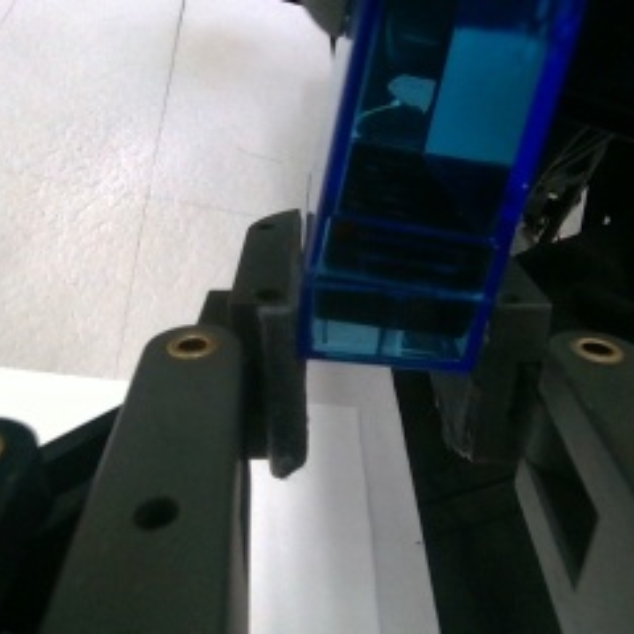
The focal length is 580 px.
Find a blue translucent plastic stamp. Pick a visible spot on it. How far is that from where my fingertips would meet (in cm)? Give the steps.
Where the fingertips would meet: pixel (350, 292), depth ~ 10.8 cm
Blue translucent plastic stamp: pixel (450, 67), depth ~ 7.5 cm
Ahead = object depth - fingertip depth = 7.5 - 10.8 = -3.3 cm
Right of the fingertips ~ 1.2 cm
Down from the fingertips ~ -2.8 cm
Straight-line distance = sqrt(ahead**2 + right**2 + down**2) = sqrt((-3.3)**2 + 1.2**2 + (-2.8)**2) = 4.5 cm
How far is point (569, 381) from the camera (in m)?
0.07
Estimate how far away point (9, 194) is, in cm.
23.9
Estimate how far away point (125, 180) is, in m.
0.27
